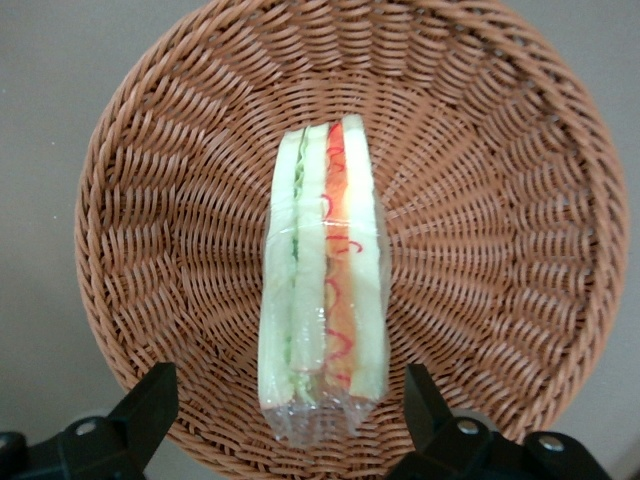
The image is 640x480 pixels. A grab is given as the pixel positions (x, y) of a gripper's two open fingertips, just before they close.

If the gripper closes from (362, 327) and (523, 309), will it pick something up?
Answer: No

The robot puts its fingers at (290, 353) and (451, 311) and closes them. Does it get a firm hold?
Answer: No

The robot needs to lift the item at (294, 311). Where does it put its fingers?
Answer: [[244, 317], [402, 268]]

